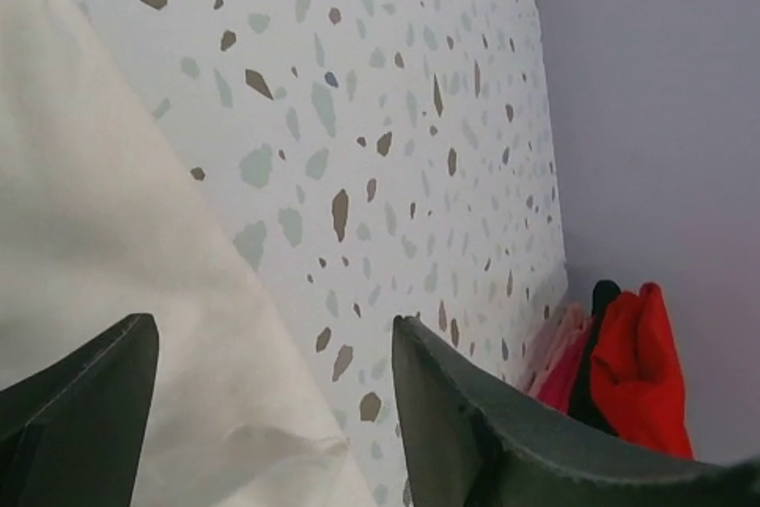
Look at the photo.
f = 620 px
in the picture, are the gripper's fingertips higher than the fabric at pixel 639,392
yes

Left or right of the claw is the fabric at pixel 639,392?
right

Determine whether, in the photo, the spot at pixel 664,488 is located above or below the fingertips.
below

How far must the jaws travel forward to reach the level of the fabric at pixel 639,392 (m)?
0.127

